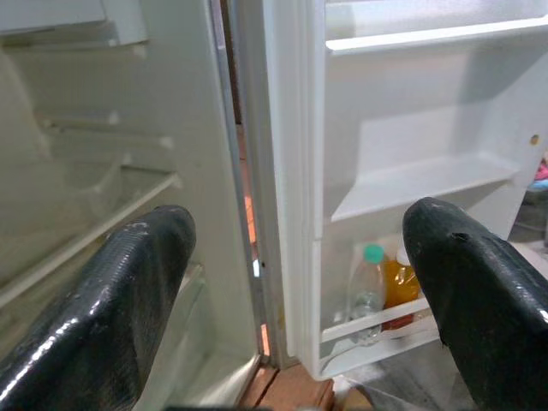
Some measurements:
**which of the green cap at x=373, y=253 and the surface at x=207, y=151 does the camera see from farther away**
the green cap at x=373, y=253

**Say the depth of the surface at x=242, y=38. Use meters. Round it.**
0.37 meters

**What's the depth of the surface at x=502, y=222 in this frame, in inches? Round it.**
22 inches

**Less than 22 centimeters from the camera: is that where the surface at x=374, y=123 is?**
no

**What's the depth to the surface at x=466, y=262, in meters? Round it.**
0.07 meters

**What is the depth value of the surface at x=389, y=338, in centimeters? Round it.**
62 centimeters

